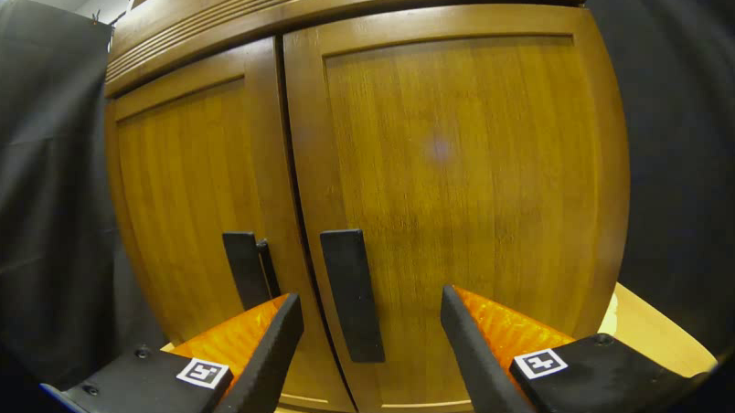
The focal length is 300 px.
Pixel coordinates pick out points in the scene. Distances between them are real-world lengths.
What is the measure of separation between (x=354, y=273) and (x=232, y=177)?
0.140 metres

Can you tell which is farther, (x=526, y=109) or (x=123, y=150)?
(x=123, y=150)

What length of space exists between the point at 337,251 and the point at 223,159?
0.446ft

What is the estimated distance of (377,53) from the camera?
7.43 inches

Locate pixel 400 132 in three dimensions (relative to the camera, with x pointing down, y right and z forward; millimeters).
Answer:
(-59, 24, 202)

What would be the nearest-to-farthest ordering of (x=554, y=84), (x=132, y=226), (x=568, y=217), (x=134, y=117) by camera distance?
(x=554, y=84)
(x=568, y=217)
(x=134, y=117)
(x=132, y=226)

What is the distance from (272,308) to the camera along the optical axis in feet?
0.441

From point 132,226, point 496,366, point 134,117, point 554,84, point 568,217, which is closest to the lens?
point 496,366

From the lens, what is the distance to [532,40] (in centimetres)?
16.5

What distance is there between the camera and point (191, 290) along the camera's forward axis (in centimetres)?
27.8

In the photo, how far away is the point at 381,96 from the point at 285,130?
8.2 centimetres

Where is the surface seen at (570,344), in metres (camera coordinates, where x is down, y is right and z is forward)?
(0.058, 0.070, 0.073)

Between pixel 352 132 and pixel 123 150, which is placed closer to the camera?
pixel 352 132

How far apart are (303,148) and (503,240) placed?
0.572 feet

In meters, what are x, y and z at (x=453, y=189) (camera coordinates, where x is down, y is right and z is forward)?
(-0.013, 0.063, 0.205)

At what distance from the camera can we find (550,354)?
0.071m

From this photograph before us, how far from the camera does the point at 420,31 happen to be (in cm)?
17.8

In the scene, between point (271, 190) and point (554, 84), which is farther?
point (271, 190)

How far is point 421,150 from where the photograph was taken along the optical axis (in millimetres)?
202

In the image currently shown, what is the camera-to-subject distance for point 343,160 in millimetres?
214

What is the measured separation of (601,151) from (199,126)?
350 mm

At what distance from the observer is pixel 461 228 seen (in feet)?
0.696

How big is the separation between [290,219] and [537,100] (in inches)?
8.74
